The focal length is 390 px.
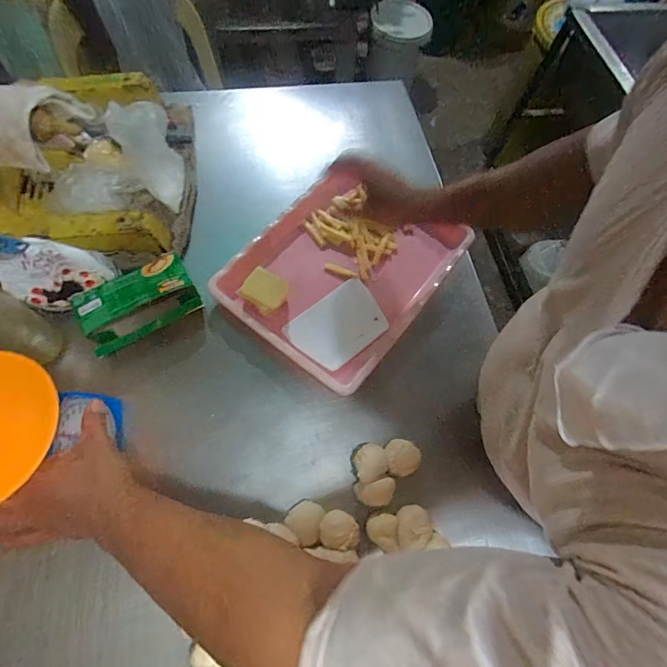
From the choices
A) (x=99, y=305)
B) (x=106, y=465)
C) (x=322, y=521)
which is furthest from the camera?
(x=99, y=305)

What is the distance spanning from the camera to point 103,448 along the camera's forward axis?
39.3 cm

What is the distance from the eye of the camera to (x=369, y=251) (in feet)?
2.220

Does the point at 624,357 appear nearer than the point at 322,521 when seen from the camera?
Yes

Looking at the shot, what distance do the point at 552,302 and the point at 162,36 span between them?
134.2 cm

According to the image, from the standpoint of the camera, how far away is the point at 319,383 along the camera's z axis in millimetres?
569

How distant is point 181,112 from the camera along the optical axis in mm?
780

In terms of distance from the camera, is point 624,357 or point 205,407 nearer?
point 624,357

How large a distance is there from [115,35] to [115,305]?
961 mm

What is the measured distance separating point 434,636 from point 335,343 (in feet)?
1.421

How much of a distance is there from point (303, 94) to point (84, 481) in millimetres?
845

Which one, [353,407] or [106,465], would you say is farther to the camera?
[353,407]

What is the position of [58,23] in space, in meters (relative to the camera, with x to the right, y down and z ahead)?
(-0.666, -0.750, 0.942)

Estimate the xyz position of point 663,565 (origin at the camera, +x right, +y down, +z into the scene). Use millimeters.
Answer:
(117, 82, 137)

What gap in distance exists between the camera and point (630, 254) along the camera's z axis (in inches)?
9.20

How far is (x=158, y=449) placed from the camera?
1.676 feet

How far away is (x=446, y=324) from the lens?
57.9 cm

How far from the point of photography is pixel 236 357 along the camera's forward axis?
580 millimetres

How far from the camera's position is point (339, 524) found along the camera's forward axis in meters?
0.490

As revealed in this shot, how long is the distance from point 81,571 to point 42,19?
3.866 feet

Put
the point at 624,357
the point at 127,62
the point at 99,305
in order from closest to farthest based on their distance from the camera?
the point at 624,357 → the point at 99,305 → the point at 127,62

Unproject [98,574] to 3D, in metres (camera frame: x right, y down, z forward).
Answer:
(-0.328, 0.336, 0.542)

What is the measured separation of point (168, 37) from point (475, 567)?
1.483 metres
